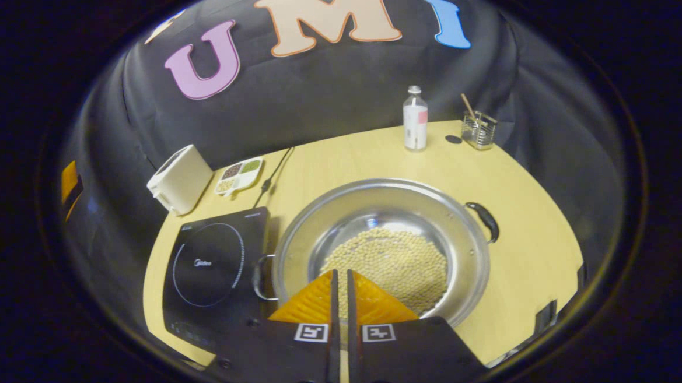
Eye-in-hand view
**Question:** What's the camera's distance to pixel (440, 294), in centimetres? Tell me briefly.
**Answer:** Pixel (440, 294) lies at roughly 20.0 centimetres from the camera.

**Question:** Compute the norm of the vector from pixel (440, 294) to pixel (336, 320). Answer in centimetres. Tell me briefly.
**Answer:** The real-world distance between pixel (440, 294) and pixel (336, 320) is approximately 20.9 centimetres.

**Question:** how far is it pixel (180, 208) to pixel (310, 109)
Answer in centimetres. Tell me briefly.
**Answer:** Measured point to point, pixel (180, 208) and pixel (310, 109) are 53.0 centimetres apart.

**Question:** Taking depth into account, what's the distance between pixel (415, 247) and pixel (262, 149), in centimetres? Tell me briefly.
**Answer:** The straight-line distance between pixel (415, 247) and pixel (262, 149) is 57.3 centimetres.

